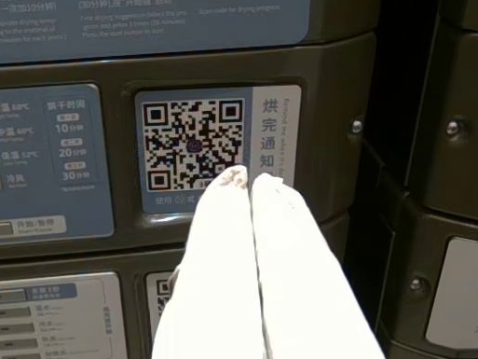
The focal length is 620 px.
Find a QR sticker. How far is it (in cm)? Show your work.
Position in the image: (190, 127)
Edge pixels: (144, 147), (244, 142)
Apparent size = √((244 − 144)² + (147 − 142)²) = 100 px
Real size ≈ 6.2 cm
Distance = focal length × real size ÷ apparent size = 620 × 6.2 ÷ 100 = 38.4 cm
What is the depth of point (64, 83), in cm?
34.7
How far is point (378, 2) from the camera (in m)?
0.374
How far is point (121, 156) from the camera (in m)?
0.378
